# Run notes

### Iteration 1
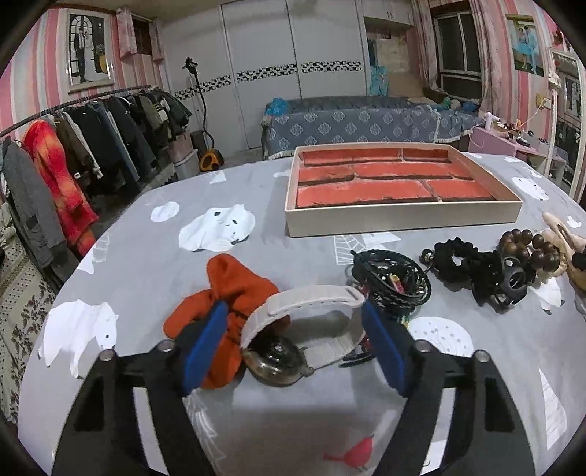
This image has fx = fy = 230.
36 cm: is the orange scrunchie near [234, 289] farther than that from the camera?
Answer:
no
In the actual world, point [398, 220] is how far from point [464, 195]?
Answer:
About 16.5 cm, straight-line.
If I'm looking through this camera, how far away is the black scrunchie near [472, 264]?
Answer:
Around 14.6 cm.
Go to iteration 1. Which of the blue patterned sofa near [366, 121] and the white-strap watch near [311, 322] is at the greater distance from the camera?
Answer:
Probably the blue patterned sofa.
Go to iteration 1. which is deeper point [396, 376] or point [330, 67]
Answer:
Point [330, 67], by depth.

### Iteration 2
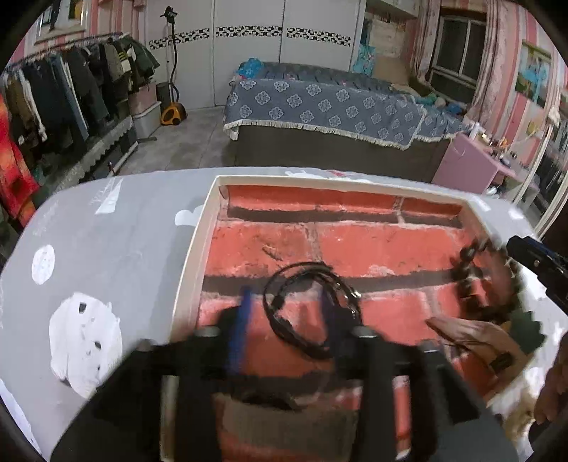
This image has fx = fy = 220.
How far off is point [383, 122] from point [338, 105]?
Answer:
Best guess: 33.1 cm.

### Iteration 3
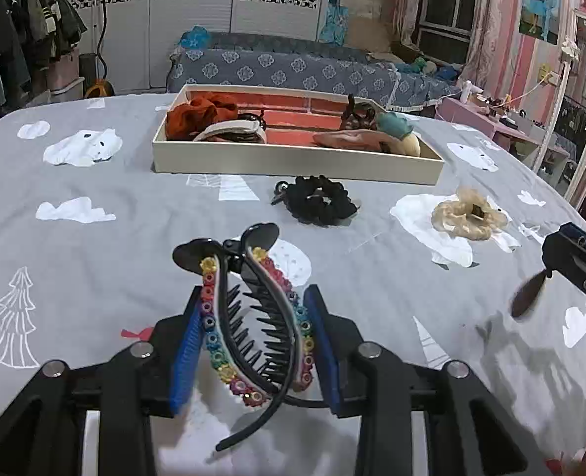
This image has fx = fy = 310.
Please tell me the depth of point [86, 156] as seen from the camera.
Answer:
Its depth is about 27.6 cm.
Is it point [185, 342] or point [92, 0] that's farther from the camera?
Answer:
Point [92, 0] is the farther one.
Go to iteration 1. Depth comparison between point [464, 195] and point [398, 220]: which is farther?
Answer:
It's point [464, 195].

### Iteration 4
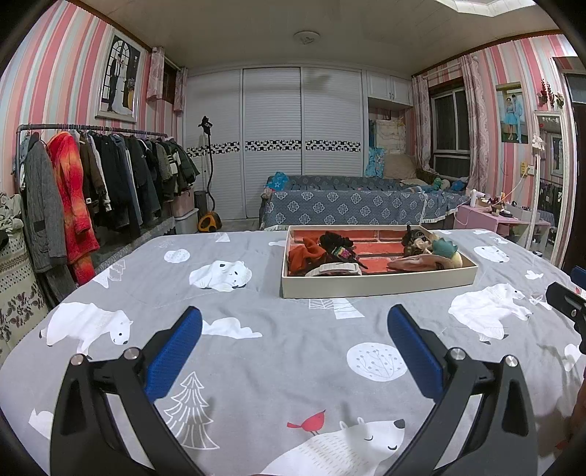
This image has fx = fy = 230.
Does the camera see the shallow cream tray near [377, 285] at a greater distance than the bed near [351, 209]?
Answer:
no
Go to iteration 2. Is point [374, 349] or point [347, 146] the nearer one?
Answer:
Point [374, 349], I think.
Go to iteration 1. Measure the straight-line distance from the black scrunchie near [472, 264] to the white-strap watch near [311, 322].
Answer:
Around 14.6 cm.
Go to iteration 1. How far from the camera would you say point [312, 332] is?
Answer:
15.6 cm.
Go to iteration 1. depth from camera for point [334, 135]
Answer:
About 134.8 cm from the camera.
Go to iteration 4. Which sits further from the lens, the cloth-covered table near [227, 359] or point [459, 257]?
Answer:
Point [459, 257] is further.
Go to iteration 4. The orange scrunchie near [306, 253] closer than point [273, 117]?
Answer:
yes
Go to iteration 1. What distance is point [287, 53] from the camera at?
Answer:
I'd say 239.1 cm.
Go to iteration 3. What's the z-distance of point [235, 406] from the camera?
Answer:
I'd estimate 12.9 cm.
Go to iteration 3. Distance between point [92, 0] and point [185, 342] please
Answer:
It's about 380.8 cm.
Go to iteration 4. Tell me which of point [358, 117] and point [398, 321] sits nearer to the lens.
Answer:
Point [398, 321] is the nearer one.
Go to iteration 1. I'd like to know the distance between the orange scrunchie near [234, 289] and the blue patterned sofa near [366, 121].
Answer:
approx 151.4 cm
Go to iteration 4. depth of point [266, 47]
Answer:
Somewhere near 238.1 cm.
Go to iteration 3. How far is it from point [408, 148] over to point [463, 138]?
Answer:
32.8 cm or so.
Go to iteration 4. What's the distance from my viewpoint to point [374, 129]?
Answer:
It's 334.1 cm away.
